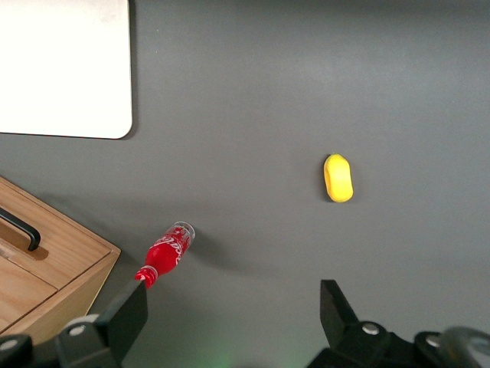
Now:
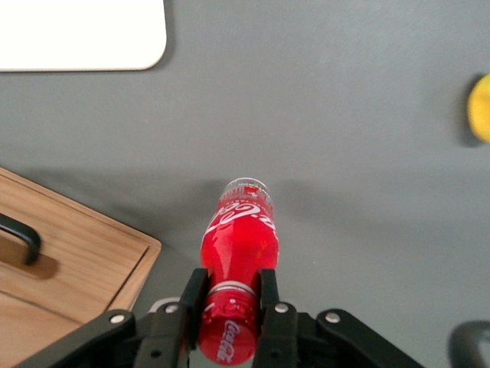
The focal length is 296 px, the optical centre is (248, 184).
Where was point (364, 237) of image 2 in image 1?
[261, 260]
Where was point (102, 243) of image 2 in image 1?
[79, 245]
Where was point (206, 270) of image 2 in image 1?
on the gripper
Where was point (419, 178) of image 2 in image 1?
[297, 220]
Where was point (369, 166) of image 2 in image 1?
[261, 210]
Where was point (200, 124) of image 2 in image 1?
[151, 174]
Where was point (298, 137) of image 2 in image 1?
[213, 187]
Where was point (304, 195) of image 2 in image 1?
[218, 226]
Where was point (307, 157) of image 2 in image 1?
[219, 200]
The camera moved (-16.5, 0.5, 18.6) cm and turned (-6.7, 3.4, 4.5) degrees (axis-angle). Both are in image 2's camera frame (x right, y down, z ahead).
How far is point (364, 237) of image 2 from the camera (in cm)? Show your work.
In image 1: (261, 260)
Lens distortion: small
With the camera's turn undone = (261, 260) rotated by (6.7, -3.4, -4.5) degrees = (248, 223)
Disparity in x = 248 - 364 = -116 px
Pixels from centre = 248 - 248 = 0 px
Depth = (focal length · move right - pixels from centre · move ahead) / disparity = (296 · (-16.5) - 0 · 18.6) / (-116) = (-4884 - 0) / (-116) = -4884 / (-116) = 42.1 cm
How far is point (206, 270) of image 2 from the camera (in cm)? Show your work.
In image 1: it moves with the camera, so can't triangulate
Estimated depth ≈ 14.9 cm
